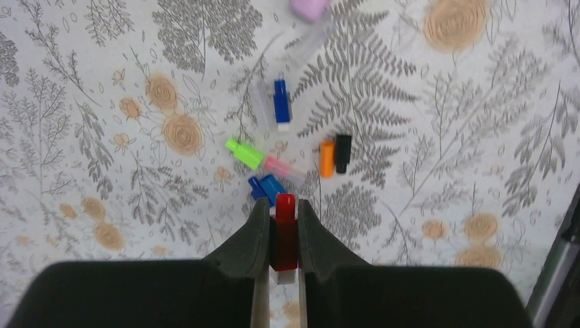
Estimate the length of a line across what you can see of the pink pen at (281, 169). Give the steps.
Physical size ≈ 4.1 cm
Opposite edges: (265, 161), (304, 181)
Apparent size = √((304 − 265)² + (181 − 161)²) = 44 px
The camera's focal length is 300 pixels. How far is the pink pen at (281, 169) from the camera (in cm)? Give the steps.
Depth = focal length × physical size / apparent size = 300 × 4.1 / 44 = 28.0 cm
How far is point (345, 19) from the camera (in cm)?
21.2
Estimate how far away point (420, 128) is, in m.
0.234
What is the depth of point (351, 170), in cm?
26.0
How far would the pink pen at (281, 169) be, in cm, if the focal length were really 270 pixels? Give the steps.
Depth = focal length × physical size / apparent size = 270 × 4.1 / 44 = 25.2 cm
